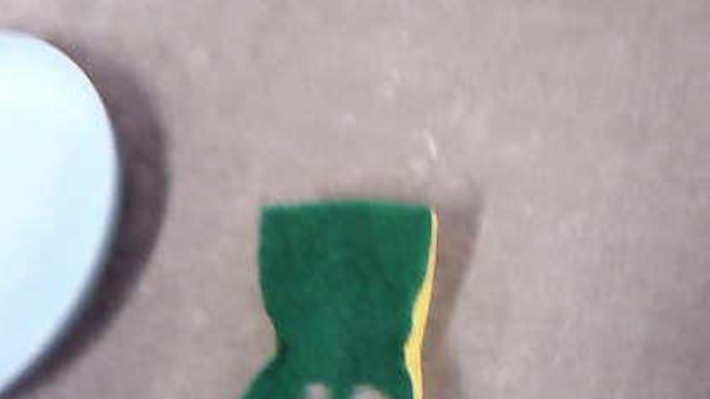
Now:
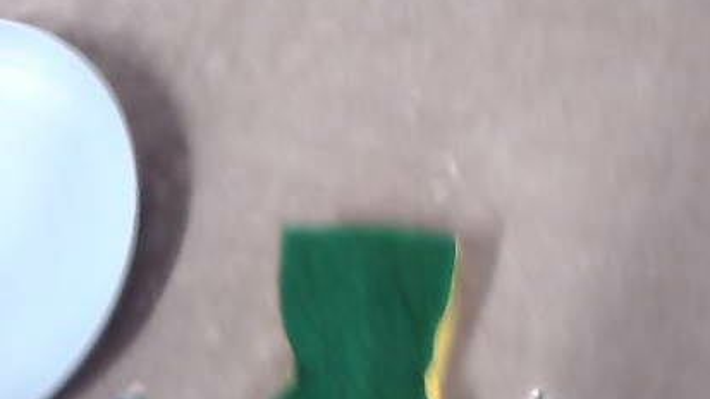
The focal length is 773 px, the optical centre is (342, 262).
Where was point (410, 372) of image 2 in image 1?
[388, 341]
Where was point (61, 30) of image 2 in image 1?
[47, 33]
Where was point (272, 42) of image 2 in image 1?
[253, 32]
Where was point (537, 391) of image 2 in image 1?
[519, 358]
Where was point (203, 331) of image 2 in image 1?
[188, 315]
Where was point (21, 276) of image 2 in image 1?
[9, 269]
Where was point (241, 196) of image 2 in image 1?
[225, 183]
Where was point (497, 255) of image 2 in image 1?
[478, 227]
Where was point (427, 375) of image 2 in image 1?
[406, 344]
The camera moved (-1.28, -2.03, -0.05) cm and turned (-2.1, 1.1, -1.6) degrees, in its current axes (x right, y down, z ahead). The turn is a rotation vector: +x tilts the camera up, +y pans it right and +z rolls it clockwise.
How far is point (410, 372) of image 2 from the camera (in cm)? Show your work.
In image 1: (388, 341)
Lens distortion: small
With the camera's turn undone = (388, 341) rotated by (2.1, -1.1, 1.6) degrees = (371, 313)
Shift in y = 313 − 372 = -59 px
Pixels from centre = 313 − 262 = 51 px
Depth = (focal length × move down − pixels from centre × move ahead) ÷ shift = (773 × (-2.03) − 51 × (-0.05)) ÷ (-59) = (-1569.19 − (-2.55)) ÷ (-59) = -1566.64 ÷ (-59) = 26.6 cm
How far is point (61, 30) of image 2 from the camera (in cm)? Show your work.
In image 1: (47, 33)
Lens distortion: small
With the camera's turn undone = (47, 33) rotated by (2.1, -1.1, 1.6) degrees = (33, -9)
Shift in y = -9 − 30 = -39 px
Pixels from centre = -9 − 262 = -271 px
Depth = (focal length × move down − pixels from centre × move ahead) ÷ shift = (773 × (-2.03) − (-271) × (-0.05)) ÷ (-39) = (-1569.19 − 13.55) ÷ (-39) = -1582.74 ÷ (-39) = 40.6 cm
